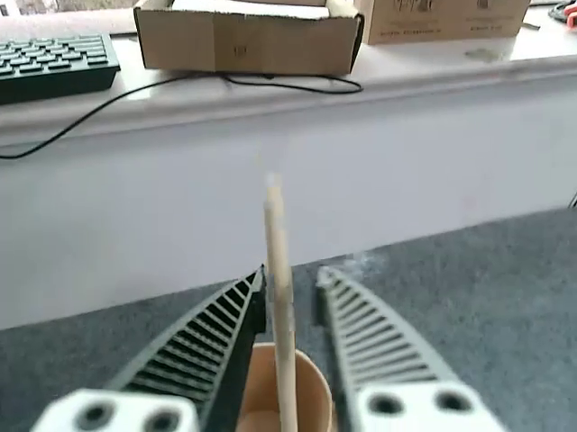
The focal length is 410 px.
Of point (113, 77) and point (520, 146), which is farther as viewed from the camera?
point (520, 146)

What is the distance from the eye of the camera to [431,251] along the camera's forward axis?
0.563m

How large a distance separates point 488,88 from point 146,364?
1.530ft

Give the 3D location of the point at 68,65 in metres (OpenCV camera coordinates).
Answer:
(-0.170, -0.116, 0.314)

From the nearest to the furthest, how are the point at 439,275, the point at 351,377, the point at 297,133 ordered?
the point at 351,377, the point at 297,133, the point at 439,275

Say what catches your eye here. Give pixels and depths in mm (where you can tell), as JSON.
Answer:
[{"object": "paper cup", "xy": [308, 390], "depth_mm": 251}, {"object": "wooden chopstick", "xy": [277, 234]}]

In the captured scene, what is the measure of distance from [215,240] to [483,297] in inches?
13.10

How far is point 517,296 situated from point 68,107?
52.1 cm

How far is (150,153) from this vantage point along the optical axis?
1.232 feet

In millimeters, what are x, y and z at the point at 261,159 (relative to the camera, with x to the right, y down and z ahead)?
(-27, -58, 417)

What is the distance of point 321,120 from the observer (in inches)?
16.03

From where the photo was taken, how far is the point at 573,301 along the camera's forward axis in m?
0.493

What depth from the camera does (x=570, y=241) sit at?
0.578 m

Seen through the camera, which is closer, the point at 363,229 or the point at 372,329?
the point at 372,329

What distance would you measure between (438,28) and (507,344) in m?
0.349

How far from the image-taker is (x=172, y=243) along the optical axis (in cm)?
45.5

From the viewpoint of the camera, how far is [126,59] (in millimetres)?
376

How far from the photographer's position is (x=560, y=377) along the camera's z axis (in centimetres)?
41.8
